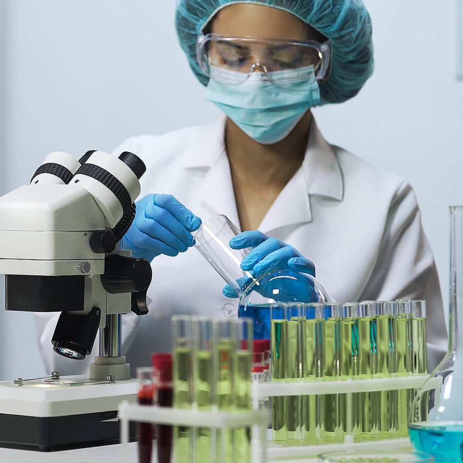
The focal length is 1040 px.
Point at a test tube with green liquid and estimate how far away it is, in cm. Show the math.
Pixel: (311, 371)
Edges: (311, 444), (314, 302)
Size in pixels = √((314 - 311)² + (444 - 302)²) = 142 px
Actual size ≈ 14.6 cm
Distance from the camera = focal length · actual size / size in pixels = 1040 · 14.6 / 142 = 106.9 cm
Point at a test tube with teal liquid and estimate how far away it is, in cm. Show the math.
Pixel: (278, 368)
Edges: (278, 304), (279, 443)
Size in pixels = √((279 - 278)² + (443 - 304)²) = 139 px
Actual size ≈ 14.4 cm
Distance from the camera = focal length · actual size / size in pixels = 1040 · 14.4 / 139 = 107.7 cm
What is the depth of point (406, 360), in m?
1.123
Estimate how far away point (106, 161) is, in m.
1.243
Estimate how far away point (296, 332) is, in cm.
106.9
